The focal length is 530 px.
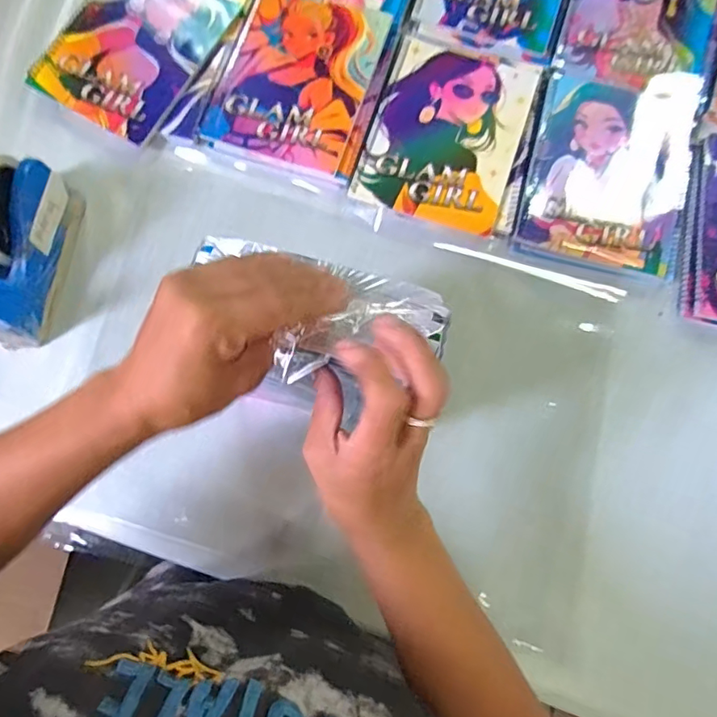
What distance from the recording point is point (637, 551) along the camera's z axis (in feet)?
1.53

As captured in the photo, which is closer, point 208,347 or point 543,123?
point 208,347

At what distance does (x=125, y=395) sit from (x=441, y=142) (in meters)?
0.43

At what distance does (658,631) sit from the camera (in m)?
0.45

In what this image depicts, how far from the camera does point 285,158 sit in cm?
54.4

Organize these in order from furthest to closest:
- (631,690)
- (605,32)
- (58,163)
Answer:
(605,32), (58,163), (631,690)

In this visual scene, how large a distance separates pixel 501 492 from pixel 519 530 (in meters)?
0.04

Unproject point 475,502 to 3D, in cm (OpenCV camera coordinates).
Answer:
(10.6, 13.4, 48.2)

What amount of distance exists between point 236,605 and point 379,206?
15.46 inches

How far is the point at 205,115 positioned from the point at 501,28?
1.083 ft

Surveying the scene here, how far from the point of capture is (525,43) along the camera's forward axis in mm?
598

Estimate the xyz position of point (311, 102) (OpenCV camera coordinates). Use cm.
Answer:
(-5.1, -26.1, 56.2)

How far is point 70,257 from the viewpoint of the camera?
1.681 feet

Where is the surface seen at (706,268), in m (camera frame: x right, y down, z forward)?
(0.332, -0.084, 0.538)

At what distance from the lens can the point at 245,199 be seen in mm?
540

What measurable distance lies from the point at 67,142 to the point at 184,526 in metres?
0.41

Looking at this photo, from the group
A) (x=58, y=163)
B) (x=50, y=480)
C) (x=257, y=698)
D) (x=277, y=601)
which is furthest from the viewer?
(x=58, y=163)

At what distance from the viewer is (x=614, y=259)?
529 millimetres

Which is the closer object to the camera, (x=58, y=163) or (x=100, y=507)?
(x=100, y=507)

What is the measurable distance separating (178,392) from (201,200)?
0.34m

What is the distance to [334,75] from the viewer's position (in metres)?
0.57

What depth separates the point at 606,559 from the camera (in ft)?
1.53

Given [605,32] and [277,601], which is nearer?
[277,601]
